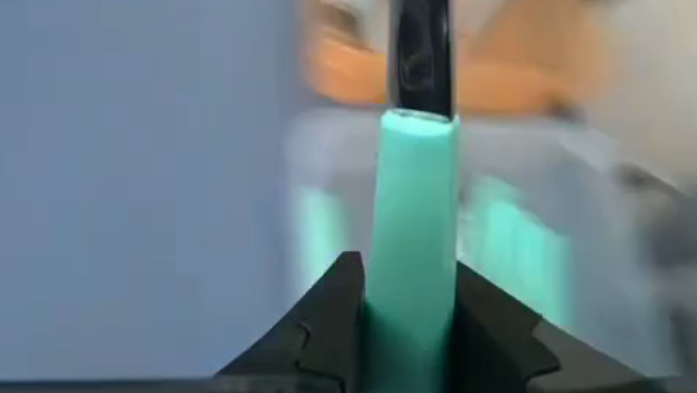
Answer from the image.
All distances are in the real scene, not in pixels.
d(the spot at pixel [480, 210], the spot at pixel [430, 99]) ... 25cm
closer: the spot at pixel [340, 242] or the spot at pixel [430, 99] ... the spot at pixel [430, 99]
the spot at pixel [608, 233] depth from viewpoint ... 30cm
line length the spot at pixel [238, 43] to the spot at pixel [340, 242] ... 14cm
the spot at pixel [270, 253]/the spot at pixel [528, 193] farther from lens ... the spot at pixel [528, 193]
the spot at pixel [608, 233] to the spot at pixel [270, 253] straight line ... 20cm
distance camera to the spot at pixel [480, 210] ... 32cm
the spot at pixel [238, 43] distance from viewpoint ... 32cm
